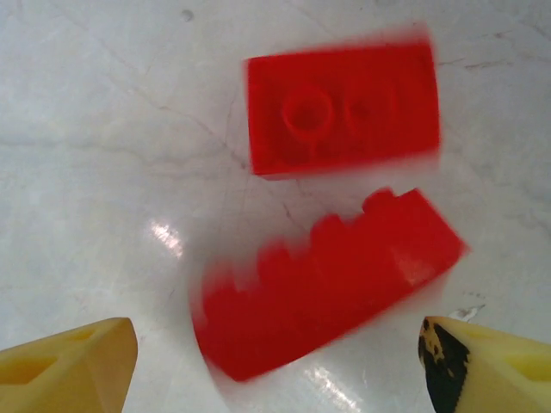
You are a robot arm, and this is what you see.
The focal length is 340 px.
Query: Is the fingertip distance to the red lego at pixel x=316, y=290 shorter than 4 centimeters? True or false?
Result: True.
